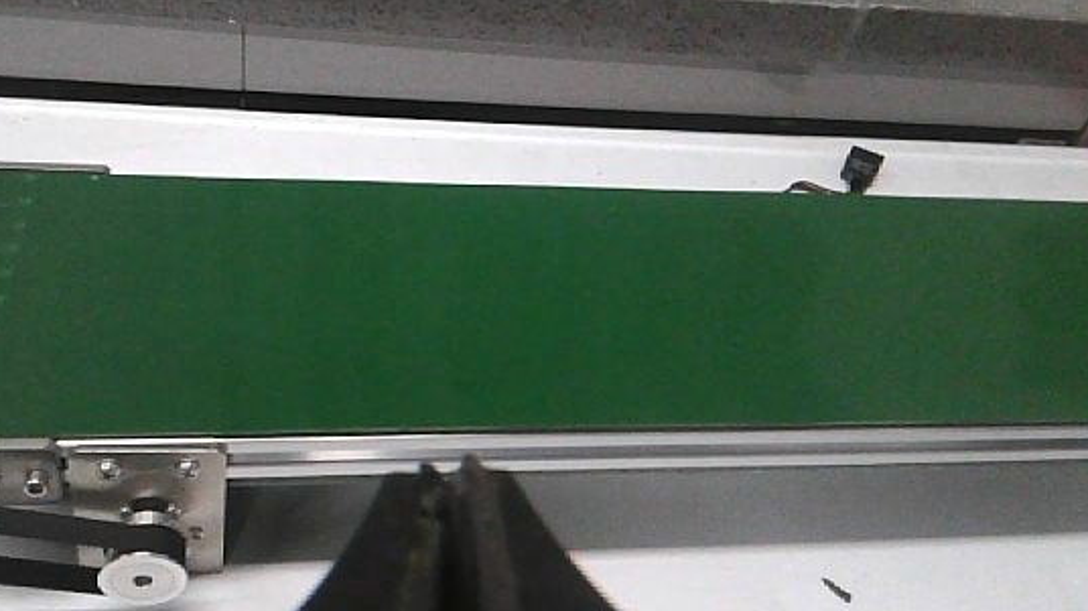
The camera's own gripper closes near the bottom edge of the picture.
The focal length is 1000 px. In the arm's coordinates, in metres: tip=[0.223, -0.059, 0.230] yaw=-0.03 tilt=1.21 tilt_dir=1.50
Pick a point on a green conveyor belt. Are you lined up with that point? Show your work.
Green conveyor belt: at (465, 303)
Where the gripper would land if lowered straight down: below the image
Gap right in the image ≈ 0.034 m
Gap up in the image ≈ 0.239 m
Image right, in the arm's axes = (cos(yaw), sin(yaw)) = (cos(-0.03), sin(-0.03)) = (1.000, -0.030)
Image up, in the arm's axes = (-sin(yaw), cos(yaw)) = (0.030, 1.000)
Move = gap right × image right + gap up × image up = 0.034 × (1.000, -0.030) + 0.239 × (0.030, 1.000) = (0.041, 0.238) m
New position = tip + move = (0.223, -0.059) + (0.041, 0.238) = (0.264, 0.179) m
Length of the move = √(0.041² + 0.238²) = 0.242 m
Lined up (within 0.02 m)? 0.242 ≥ 0.02, so no
